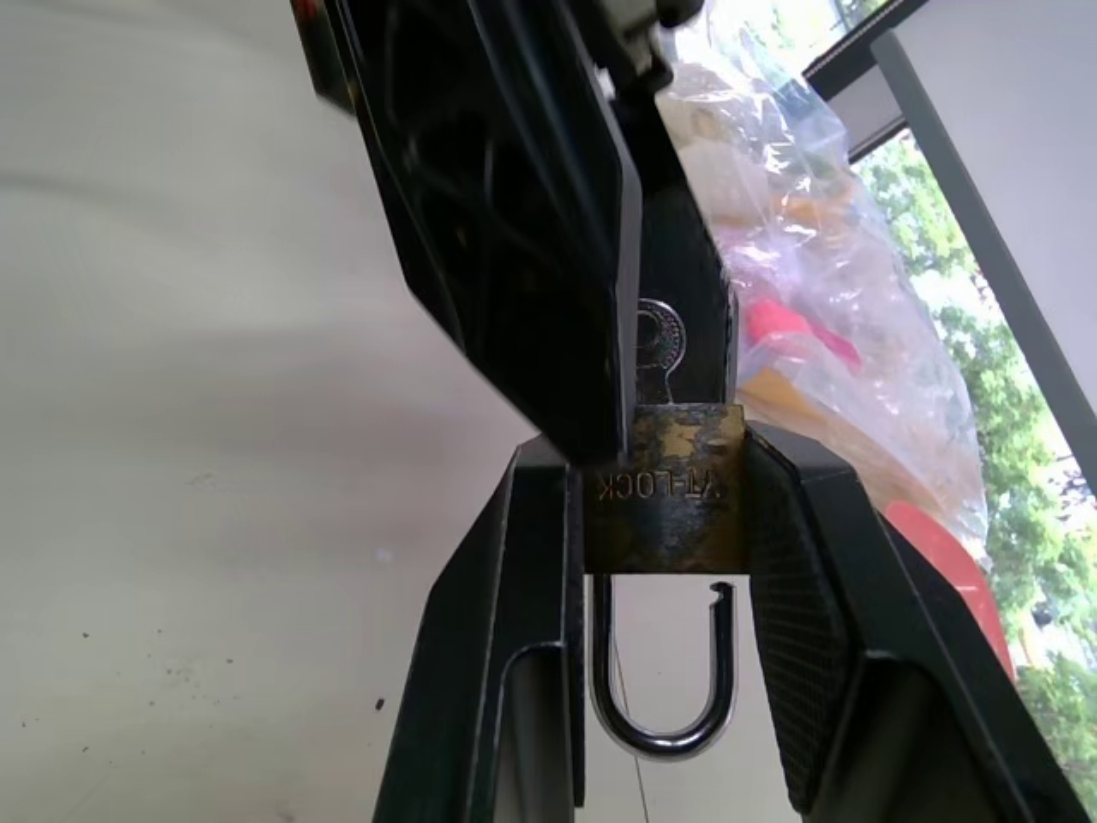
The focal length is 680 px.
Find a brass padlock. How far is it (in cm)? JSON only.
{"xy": [667, 499], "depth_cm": 9.3}
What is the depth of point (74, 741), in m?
0.15
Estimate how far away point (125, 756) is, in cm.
15.6
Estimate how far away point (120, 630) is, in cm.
16.7
